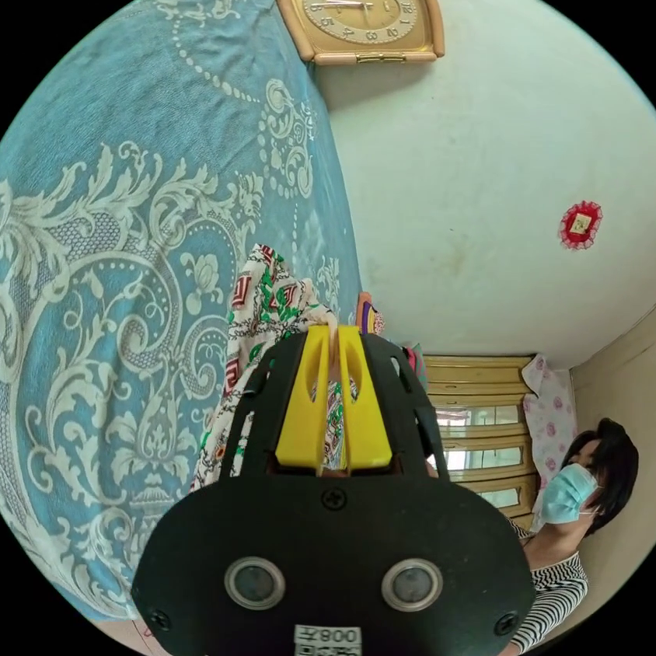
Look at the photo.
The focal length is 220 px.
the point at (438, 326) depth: 1.9 metres
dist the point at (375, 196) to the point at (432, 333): 1.5 metres
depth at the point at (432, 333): 2.0 metres
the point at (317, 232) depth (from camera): 0.6 metres
